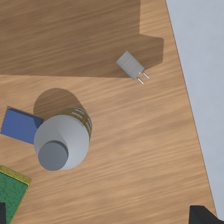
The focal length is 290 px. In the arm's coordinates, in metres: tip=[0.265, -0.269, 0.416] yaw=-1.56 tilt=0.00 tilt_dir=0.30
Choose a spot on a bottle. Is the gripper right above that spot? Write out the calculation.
Bottle: pixel (62, 136)
Spot straight below the gripper: (100, 121)
Offset right in the picture ≈ -0.042 m
Offset up in the picture ≈ 0.006 m, ignoring height (the point only appears below the landing spot because of the viewpoint)
Picture right, in the arm's axes = (cos(yaw), sin(yaw)) = (cos(-1.56), sin(-1.56)) = (0.011, -1.000)
Picture up, in the arm's axes = (-sin(yaw), cos(yaw)) = (1.000, 0.011)
Move = offset right * picture right + offset up * picture up = -0.042 * (0.011, -1.000) + 0.006 * (1.000, 0.011) = (0.006, 0.042) m
Goal = tip + move = (0.265, -0.269) + (0.006, 0.042) = (0.271, -0.227) m
Length of the move = sqrt(0.006^2 + 0.042^2) = 0.042 m
Lined up (within 0.02 m)? 0.042 >= 0.02, so no
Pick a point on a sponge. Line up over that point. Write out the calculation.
Sponge: pixel (6, 191)
Spot straight below the gripper: (100, 121)
Offset right in the picture ≈ -0.157 m
Offset up in the picture ≈ -0.117 m
Picture right, in the arm's axes = (cos(yaw), sin(yaw)) = (cos(-1.56), sin(-1.56)) = (0.011, -1.000)
Picture up, in the arm's axes = (-sin(yaw), cos(yaw)) = (1.000, 0.011)
Move = offset right * picture right + offset up * picture up = -0.157 * (0.011, -1.000) + (-0.117) * (1.000, 0.011) = (-0.119, 0.156) m
Goal = tip + move = (0.265, -0.269) + (-0.119, 0.156) = (0.146, -0.113) m
Length of the move = sqrt((-0.119)^2 + 0.156^2) = 0.196 m
Lined up already (within 0.02 m)? 0.196 >= 0.02, so no
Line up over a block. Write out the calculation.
Block: pixel (20, 125)
Spot straight below the gripper: (100, 121)
Offset right in the picture ≈ -0.132 m
Offset up in the picture ≈ -0.006 m
Picture right, in the arm's axes = (cos(yaw), sin(yaw)) = (cos(-1.56), sin(-1.56)) = (0.011, -1.000)
Picture up, in the arm's axes = (-sin(yaw), cos(yaw)) = (1.000, 0.011)
Move = offset right * picture right + offset up * picture up = -0.132 * (0.011, -1.000) + (-0.006) * (1.000, 0.011) = (-0.007, 0.132) m
Goal = tip + move = (0.265, -0.269) + (-0.007, 0.132) = (0.258, -0.137) m
Length of the move = sqrt((-0.007)^2 + 0.132^2) = 0.132 m
Lined up already (within 0.02 m)? 0.132 >= 0.02, so no
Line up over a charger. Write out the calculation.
Charger: pixel (131, 65)
Spot straight below the gripper: (100, 121)
Offset right in the picture ≈ 0.048 m
Offset up in the picture ≈ 0.095 m
Picture right, in the arm's axes = (cos(yaw), sin(yaw)) = (cos(-1.56), sin(-1.56)) = (0.011, -1.000)
Picture up, in the arm's axes = (-sin(yaw), cos(yaw)) = (1.000, 0.011)
Move = offset right * picture right + offset up * picture up = 0.048 * (0.011, -1.000) + 0.095 * (1.000, 0.011) = (0.096, -0.047) m
Goal = tip + move = (0.265, -0.269) + (0.096, -0.047) = (0.361, -0.316) m
Length of the move = sqrt(0.096^2 + (-0.047)^2) = 0.107 m
Lined up already (within 0.02 m)? 0.107 >= 0.02, so no
